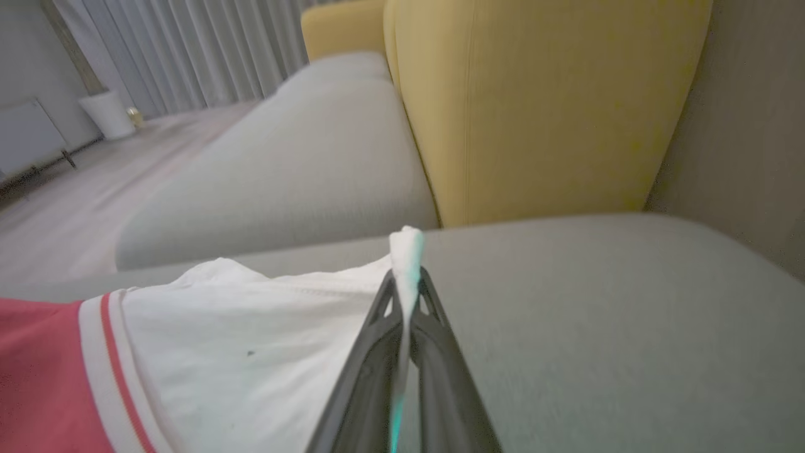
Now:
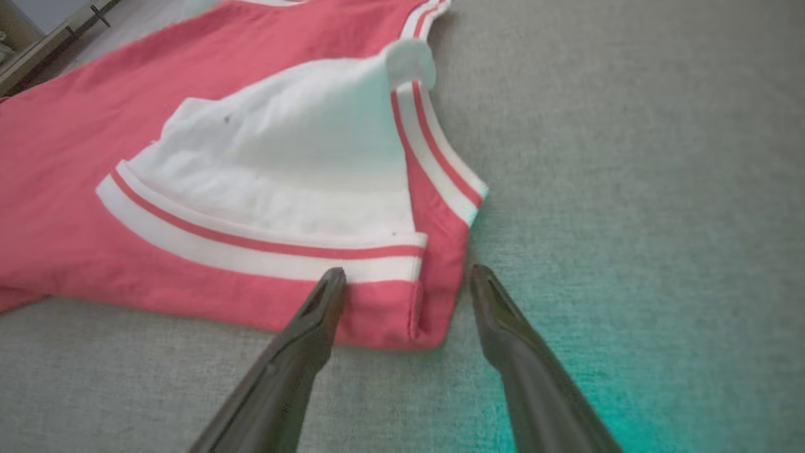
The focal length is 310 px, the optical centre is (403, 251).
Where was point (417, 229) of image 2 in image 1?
out of view
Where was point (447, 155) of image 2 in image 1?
out of view
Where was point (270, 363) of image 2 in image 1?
on the gripper
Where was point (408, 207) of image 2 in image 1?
out of view
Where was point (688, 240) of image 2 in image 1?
out of view
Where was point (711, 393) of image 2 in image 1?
out of view
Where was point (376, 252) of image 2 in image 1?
out of view
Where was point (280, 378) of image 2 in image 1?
on the gripper
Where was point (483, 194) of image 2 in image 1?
out of view
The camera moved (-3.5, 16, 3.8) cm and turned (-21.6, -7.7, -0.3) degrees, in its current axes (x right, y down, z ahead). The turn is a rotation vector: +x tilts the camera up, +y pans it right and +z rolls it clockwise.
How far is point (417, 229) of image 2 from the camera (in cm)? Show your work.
Same point in image 1: out of view, so can't triangulate
Depth ≈ 10.9 cm
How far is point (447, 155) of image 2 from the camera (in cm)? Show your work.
Same point in image 1: out of view, so can't triangulate
Depth ≈ 11.9 cm
